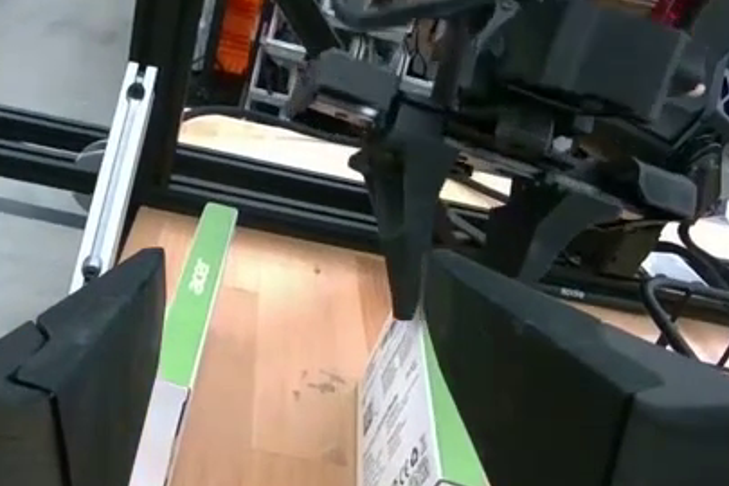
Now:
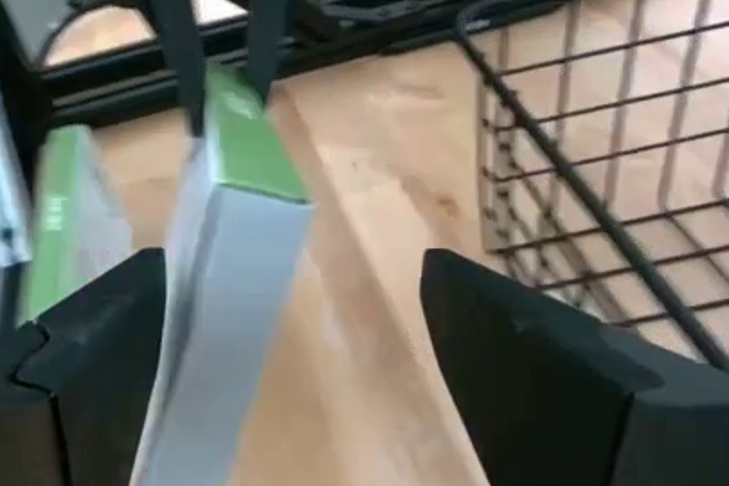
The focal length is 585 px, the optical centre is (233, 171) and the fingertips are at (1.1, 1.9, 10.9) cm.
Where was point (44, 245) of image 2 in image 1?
[182, 304]
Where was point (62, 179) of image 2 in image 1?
[209, 251]
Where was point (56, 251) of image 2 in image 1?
[197, 315]
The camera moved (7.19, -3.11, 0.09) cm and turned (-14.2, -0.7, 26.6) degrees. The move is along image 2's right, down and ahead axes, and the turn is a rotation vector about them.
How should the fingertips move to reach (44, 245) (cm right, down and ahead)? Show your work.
In image 1: (182, 304)
Lens distortion: small
Without the rotation = (182, 304) rotated by (14.2, 0.7, -26.6) degrees = (221, 169)
Shift in x = 221 − 44 = 177 px
Pixels from centre = 221 − 233 = -12 px
Depth = (focal length × move right − pixels from centre × move ahead) ÷ shift = (585 × 7.19 − (-12) × 0.09) ÷ 177 = (4206.15 − (-1.08)) ÷ 177 = 4207.23 ÷ 177 = 23.8 cm
Right of the camera = (x − centre x) × depth ÷ focal length = (44 − 233) × 23.8 ÷ 585 = -7.7 cm
Down from the camera = (y − centre y) × depth ÷ focal length = (245 − 171) × 23.8 ÷ 585 = 3.0 cm
Offset = (right, down, depth) − fingertips = (-7.7, 3.0, 23.8) − (1.1, 1.9, 10.9) = (-8.8, 1.1, 12.9) cm
Between the fingers? no
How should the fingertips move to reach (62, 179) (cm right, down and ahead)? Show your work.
In image 1: (209, 251)
Lens distortion: small
Without the rotation = (209, 251) rotated by (14.2, 0.7, -26.6) degrees = (221, 111)
Shift in x = 221 − 62 = 159 px
Pixels from centre = 221 − 233 = -12 px
Depth = (focal length × move right − pixels from centre × move ahead) ÷ shift = (585 × 7.19 − (-12) × 0.09) ÷ 159 = (4206.15 − (-1.08)) ÷ 159 = 4207.23 ÷ 159 = 26.5 cm
Right of the camera = (x − centre x) × depth ÷ focal length = (62 − 233) × 26.5 ÷ 585 = -7.7 cm
Down from the camera = (y − centre y) × depth ÷ focal length = (179 − 171) × 26.5 ÷ 585 = 0.4 cm
Offset = (right, down, depth) − fingertips = (-7.7, 0.4, 26.5) − (1.1, 1.9, 10.9) = (-8.8, -1.5, 15.6) cm
Between the fingers? no
